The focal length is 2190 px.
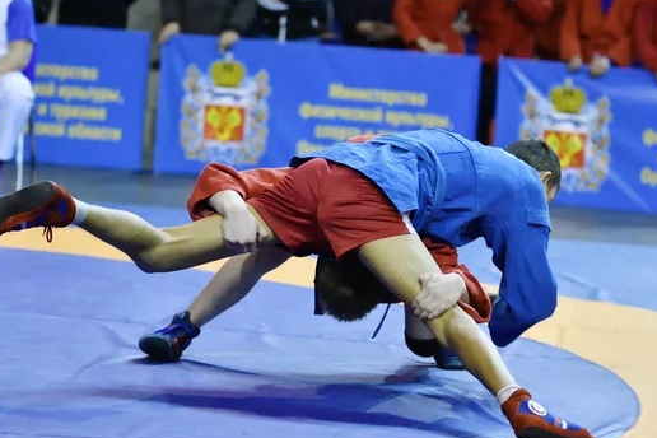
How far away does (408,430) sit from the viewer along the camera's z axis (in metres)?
6.55

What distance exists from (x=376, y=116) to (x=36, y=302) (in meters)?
8.11

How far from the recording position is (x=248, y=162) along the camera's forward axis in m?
16.9

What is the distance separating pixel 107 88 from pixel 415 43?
7.98 ft

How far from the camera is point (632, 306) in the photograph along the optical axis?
411 inches

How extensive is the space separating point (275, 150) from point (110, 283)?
23.7 ft

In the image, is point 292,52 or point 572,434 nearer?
point 572,434

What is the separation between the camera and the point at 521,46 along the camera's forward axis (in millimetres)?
17561

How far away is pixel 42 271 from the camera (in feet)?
32.5

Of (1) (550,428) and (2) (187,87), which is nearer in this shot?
(1) (550,428)

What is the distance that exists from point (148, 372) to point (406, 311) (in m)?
0.95

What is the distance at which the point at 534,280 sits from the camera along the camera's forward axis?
270 inches

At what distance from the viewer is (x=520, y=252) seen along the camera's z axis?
6874 mm

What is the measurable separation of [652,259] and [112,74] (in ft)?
18.4

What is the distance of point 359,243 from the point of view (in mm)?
6771

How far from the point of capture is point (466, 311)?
22.8 ft

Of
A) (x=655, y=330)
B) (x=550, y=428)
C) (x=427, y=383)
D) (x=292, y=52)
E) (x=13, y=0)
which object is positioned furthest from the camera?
(x=292, y=52)

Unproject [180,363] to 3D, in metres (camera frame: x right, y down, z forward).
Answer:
(-0.52, 0.50, 7.62)

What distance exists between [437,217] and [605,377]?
115cm

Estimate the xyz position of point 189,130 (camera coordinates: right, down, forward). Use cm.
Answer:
(-108, -69, 1705)

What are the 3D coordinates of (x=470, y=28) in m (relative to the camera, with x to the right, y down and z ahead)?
(1.15, -1.55, 17.83)

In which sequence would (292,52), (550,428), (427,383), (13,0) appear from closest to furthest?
1. (550,428)
2. (427,383)
3. (13,0)
4. (292,52)

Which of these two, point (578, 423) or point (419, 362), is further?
point (419, 362)
